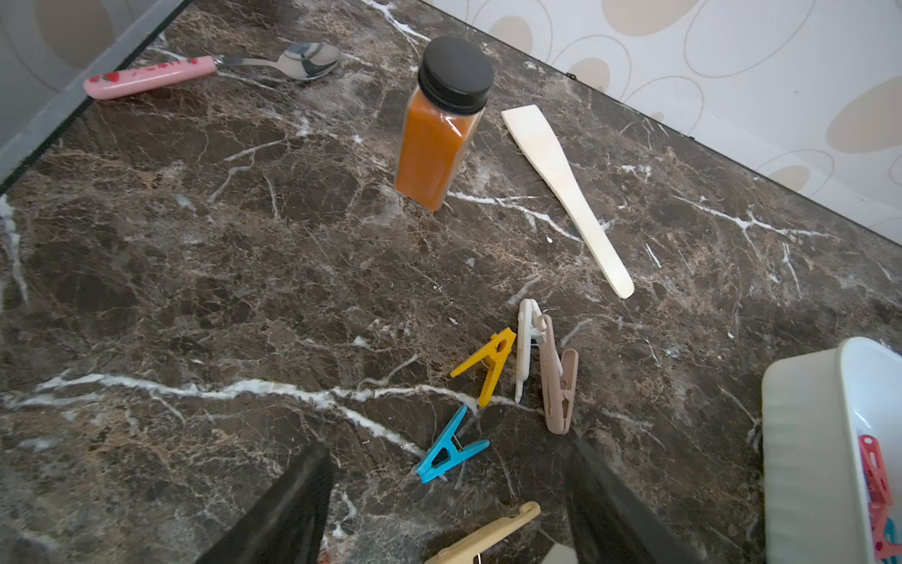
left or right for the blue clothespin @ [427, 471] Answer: left
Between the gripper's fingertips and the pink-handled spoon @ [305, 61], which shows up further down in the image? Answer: the gripper's fingertips
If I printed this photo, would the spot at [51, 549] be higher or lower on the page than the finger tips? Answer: lower
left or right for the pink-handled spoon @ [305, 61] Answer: left
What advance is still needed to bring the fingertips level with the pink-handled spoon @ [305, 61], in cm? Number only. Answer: 26.1
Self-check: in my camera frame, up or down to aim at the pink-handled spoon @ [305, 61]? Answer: up
